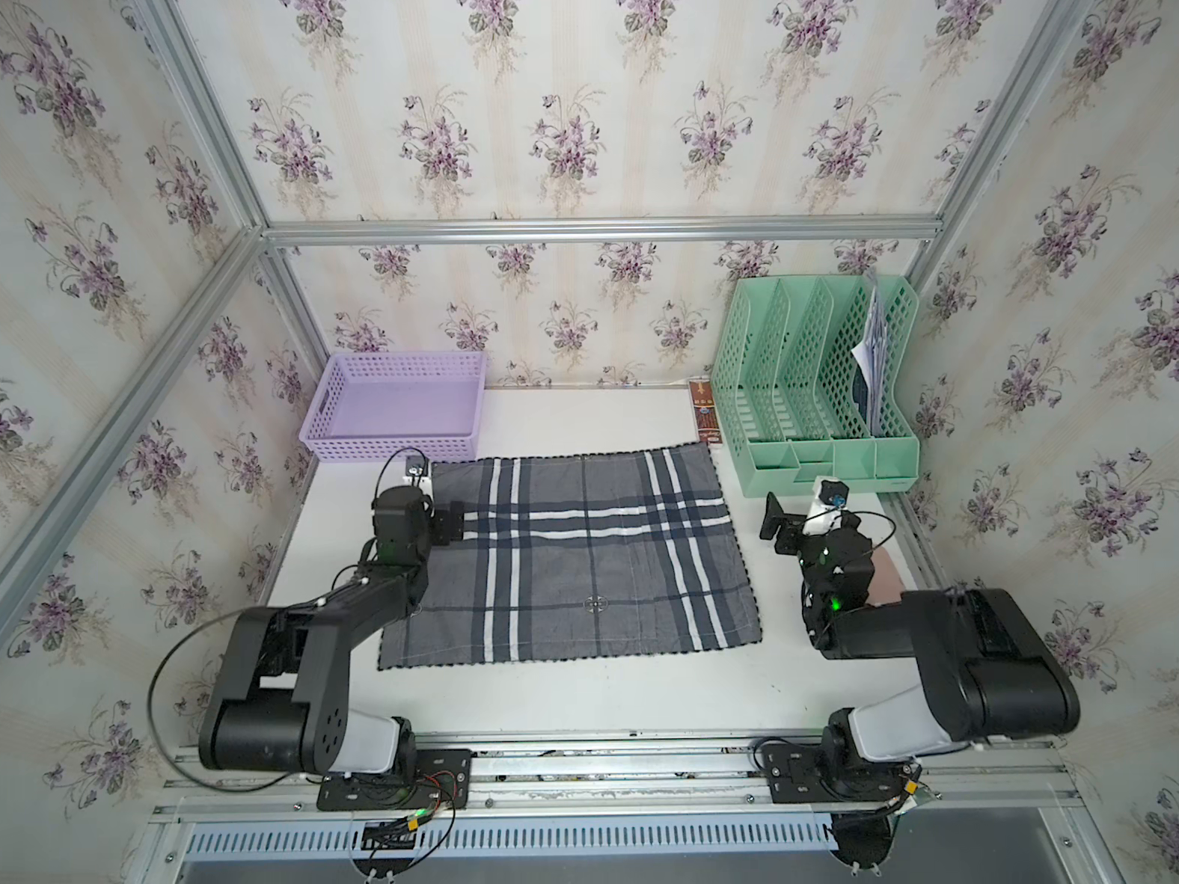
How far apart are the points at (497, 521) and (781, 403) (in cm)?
67.6
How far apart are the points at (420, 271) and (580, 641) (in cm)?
73.8
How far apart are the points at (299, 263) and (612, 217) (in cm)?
58.8
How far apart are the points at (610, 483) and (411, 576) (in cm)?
47.1
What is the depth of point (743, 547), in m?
0.979
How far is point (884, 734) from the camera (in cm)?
59.9
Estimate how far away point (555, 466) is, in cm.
109.2
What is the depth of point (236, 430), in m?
0.934
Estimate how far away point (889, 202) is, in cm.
96.2
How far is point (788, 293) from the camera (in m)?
1.023
